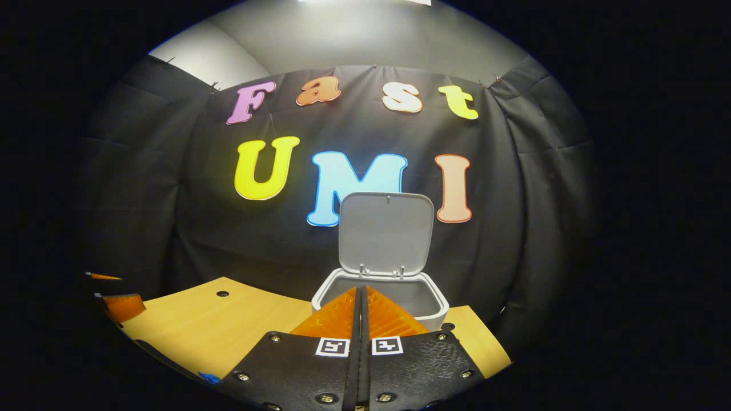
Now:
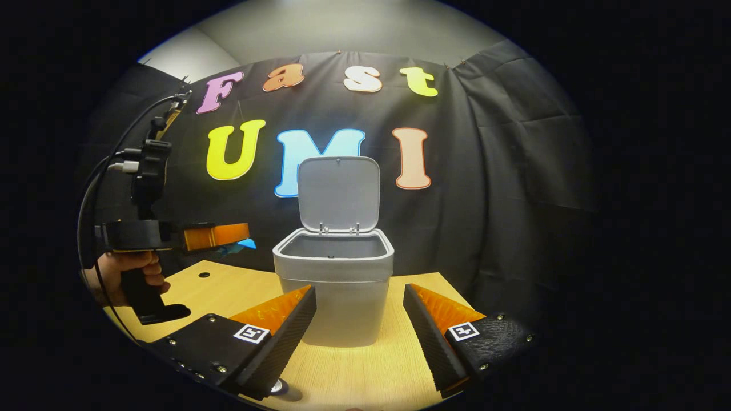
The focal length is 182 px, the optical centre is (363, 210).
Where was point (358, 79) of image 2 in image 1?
[397, 97]
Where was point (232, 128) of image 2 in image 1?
[263, 143]
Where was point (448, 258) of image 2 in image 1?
[479, 291]
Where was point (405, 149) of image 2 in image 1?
[448, 179]
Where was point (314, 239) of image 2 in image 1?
[354, 282]
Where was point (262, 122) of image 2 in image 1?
[296, 140]
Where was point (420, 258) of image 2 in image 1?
[452, 292]
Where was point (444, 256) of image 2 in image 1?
[476, 289]
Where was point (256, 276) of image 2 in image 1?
[277, 301]
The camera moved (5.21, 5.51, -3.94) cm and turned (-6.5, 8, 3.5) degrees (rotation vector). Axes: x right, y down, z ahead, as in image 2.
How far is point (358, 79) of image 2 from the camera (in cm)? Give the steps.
Match in image 1: (397, 97)
Lens distortion: too large to triangulate
Depth by eye ≈ 63.8 cm
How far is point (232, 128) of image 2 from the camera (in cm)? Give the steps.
Match in image 1: (263, 143)
Lens distortion: too large to triangulate
Depth by eye ≈ 57.0 cm
